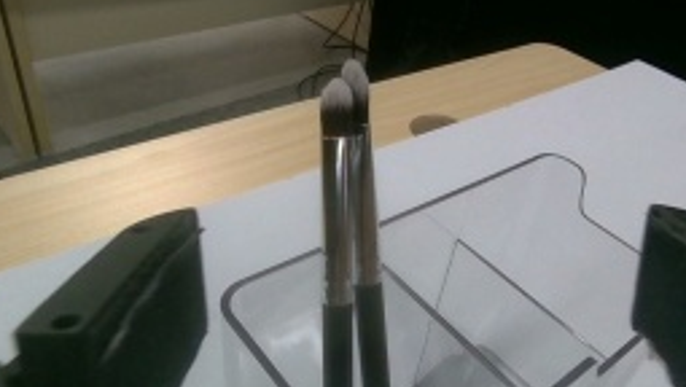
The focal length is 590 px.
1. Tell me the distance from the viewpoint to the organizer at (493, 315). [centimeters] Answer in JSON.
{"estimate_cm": 17.9}
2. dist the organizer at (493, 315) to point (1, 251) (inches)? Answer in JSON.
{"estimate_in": 9.8}
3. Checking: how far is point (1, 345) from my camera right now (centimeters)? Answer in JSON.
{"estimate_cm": 22.7}
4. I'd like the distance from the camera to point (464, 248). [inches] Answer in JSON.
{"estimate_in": 7.1}
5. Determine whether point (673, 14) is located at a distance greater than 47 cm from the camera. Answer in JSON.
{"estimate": true}
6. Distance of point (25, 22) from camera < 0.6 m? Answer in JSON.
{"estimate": false}
